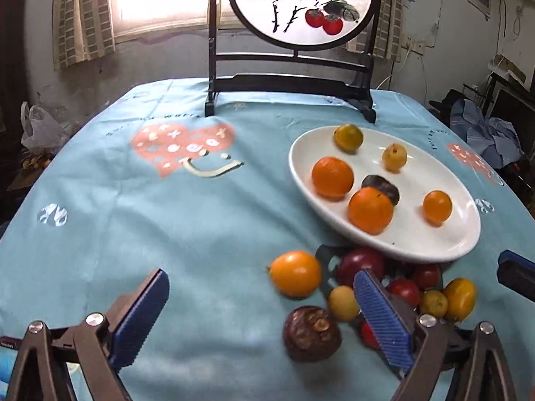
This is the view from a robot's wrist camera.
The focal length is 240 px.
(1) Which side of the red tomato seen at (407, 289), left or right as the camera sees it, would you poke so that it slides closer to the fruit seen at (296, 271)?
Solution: right
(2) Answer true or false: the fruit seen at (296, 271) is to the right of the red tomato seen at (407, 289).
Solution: false
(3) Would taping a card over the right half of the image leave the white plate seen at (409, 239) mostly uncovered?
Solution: no
